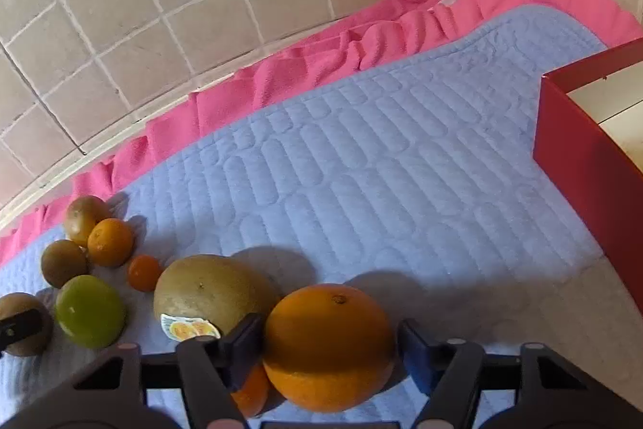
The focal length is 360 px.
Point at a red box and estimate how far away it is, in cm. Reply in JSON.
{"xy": [618, 195], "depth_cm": 13.2}
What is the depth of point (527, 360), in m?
0.08
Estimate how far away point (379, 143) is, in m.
0.24
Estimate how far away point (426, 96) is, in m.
0.26
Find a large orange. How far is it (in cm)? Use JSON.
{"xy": [329, 346], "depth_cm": 12.0}
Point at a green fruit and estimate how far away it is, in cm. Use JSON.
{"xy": [90, 310], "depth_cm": 18.6}
